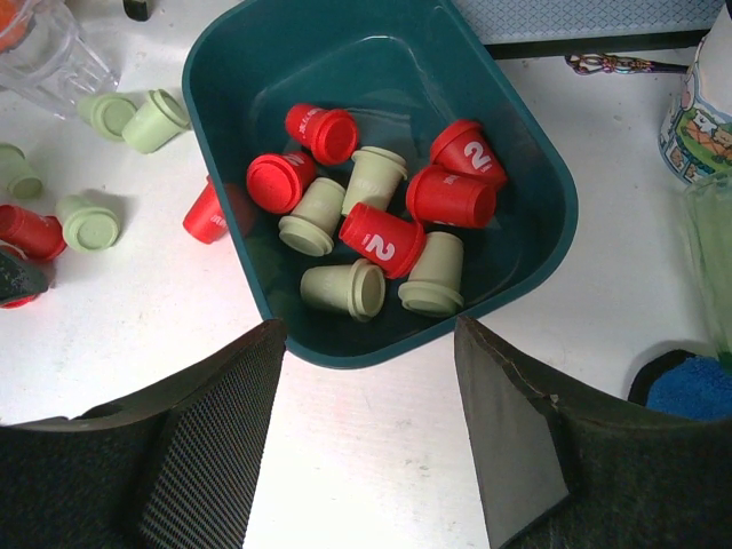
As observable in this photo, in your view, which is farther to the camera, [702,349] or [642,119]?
[642,119]

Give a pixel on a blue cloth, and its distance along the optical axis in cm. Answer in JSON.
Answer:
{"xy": [693, 389], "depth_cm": 22.2}

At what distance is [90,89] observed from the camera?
36.1 cm

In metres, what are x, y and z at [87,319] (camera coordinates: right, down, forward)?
(-0.203, 0.031, 0.321)

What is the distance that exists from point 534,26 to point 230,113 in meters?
0.204

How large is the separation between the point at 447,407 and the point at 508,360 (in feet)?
0.530

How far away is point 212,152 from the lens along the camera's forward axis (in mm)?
258

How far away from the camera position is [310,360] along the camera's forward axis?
0.691 feet

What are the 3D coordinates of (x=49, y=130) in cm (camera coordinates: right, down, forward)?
(-27.3, -12.5, 38.0)

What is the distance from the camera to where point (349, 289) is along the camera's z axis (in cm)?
24.6

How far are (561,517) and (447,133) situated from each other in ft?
0.742

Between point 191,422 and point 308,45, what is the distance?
0.313 metres

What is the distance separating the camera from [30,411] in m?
0.311

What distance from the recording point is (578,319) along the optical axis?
0.251m

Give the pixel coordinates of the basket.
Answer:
(538, 246)

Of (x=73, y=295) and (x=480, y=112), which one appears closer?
(x=480, y=112)

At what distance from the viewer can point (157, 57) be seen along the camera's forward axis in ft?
1.237

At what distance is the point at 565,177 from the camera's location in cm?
20.8

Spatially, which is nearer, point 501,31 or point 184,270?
point 501,31
